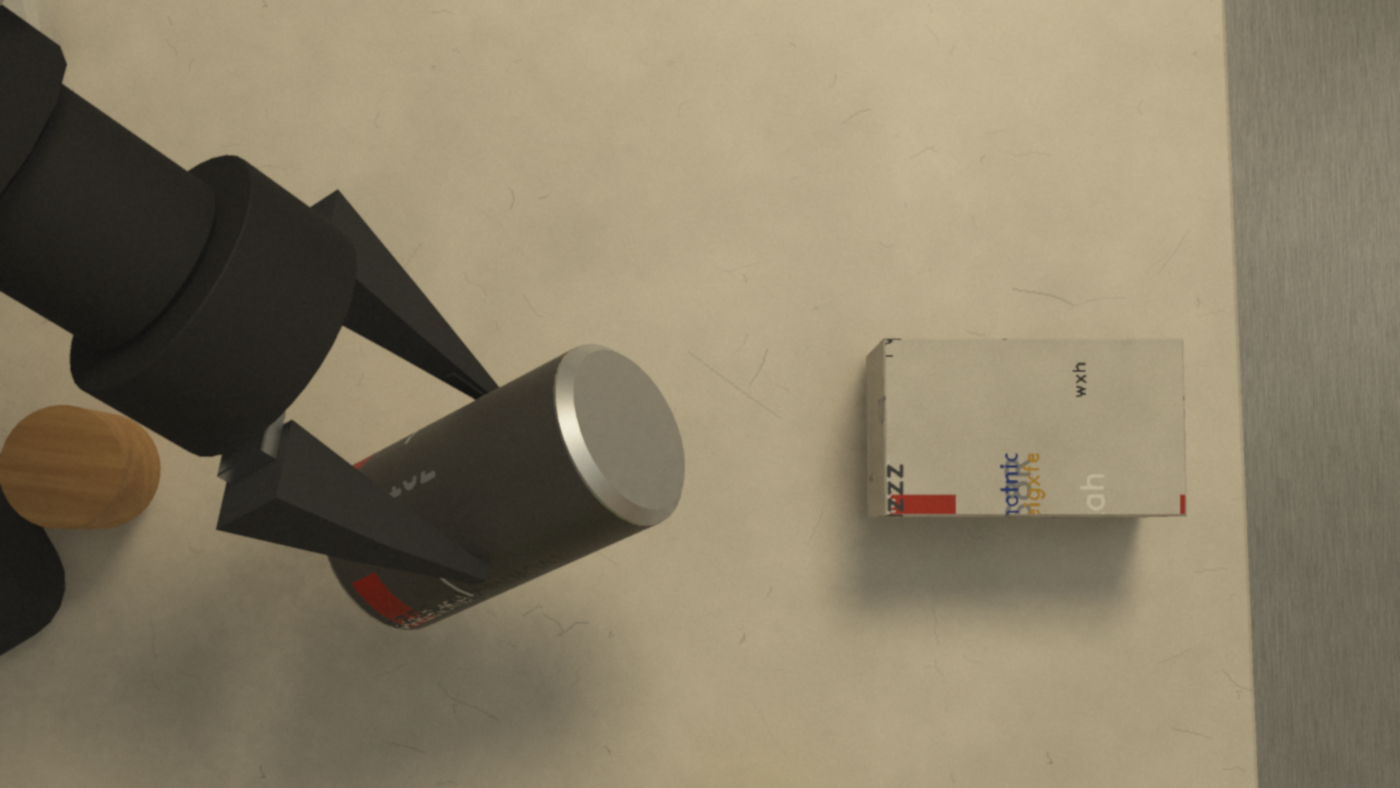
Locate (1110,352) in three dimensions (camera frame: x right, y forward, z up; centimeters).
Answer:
(16.4, 68.0, 1.7)

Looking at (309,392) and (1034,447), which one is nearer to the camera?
(1034,447)

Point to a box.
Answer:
(1026, 427)

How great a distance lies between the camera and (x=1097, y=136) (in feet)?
2.498

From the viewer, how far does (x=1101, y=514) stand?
676 millimetres

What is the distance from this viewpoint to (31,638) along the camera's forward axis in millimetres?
744

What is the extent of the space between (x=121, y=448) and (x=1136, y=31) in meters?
0.475

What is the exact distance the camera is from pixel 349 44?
76.5cm

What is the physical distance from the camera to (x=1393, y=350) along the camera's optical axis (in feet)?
4.994

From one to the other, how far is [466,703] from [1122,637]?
287 millimetres

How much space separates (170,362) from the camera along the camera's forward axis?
488mm

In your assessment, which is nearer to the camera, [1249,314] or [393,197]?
[393,197]

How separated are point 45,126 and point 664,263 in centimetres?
33.5

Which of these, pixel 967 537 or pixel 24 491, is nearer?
pixel 24 491

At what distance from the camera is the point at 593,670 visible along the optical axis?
2.438 ft

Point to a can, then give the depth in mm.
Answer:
(526, 481), 561 mm

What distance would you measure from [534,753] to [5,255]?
0.354 metres

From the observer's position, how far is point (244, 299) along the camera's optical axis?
491 millimetres

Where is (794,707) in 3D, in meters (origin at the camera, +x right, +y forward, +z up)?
(0.041, 0.742, -0.136)
